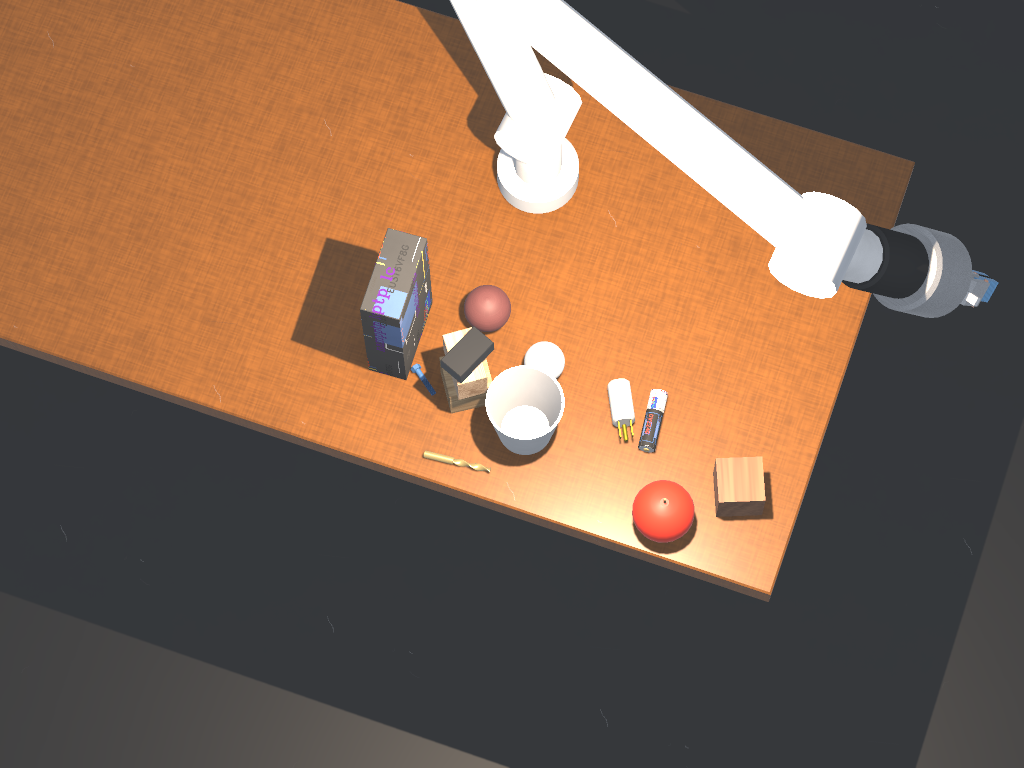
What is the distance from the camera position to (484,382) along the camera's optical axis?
9.457 feet

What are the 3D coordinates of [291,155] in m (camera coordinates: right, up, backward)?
(-0.239, 0.248, -3.060)

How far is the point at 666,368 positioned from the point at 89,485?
1.073 m

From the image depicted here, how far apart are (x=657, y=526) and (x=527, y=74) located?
47.4 centimetres

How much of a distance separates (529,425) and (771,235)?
466mm

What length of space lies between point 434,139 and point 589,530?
1.558 feet

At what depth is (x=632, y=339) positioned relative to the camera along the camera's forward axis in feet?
9.782

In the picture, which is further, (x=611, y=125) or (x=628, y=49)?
(x=628, y=49)

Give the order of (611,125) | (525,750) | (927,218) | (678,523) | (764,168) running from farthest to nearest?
(927,218), (525,750), (611,125), (678,523), (764,168)

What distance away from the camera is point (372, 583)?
3697 mm

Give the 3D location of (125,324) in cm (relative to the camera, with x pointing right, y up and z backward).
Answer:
(-41.0, 6.3, -299.1)

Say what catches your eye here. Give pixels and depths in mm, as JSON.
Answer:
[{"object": "block", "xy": [739, 486], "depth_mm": 2873}, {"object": "ball", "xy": [487, 308], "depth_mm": 2943}]

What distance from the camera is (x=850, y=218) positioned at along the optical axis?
8.402ft

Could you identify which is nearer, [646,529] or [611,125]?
[646,529]

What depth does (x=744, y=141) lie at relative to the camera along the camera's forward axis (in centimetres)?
306.2

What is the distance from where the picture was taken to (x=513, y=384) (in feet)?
9.542

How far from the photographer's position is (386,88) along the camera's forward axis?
3.087m

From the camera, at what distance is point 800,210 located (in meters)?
2.564
